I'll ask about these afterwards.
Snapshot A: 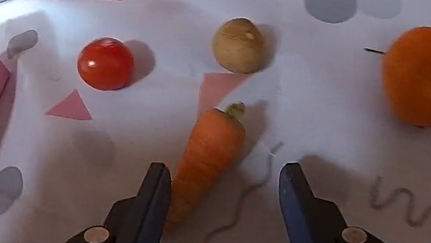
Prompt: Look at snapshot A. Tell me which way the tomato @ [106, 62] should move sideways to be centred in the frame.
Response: right

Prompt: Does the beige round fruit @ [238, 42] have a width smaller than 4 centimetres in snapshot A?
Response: Yes.

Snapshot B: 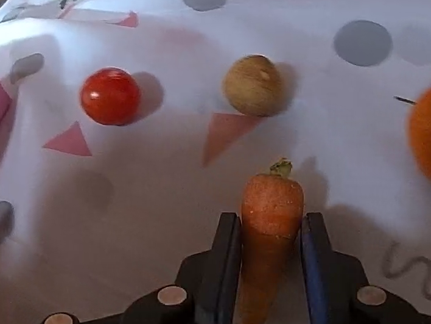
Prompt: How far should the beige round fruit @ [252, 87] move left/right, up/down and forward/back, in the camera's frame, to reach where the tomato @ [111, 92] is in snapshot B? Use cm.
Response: left by 6.8, down by 0.1, forward by 0.8

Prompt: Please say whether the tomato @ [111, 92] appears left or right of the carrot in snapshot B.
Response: left

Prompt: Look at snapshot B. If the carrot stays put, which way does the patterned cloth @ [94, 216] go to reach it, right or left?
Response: right

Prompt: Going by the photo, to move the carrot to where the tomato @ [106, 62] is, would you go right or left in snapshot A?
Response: left

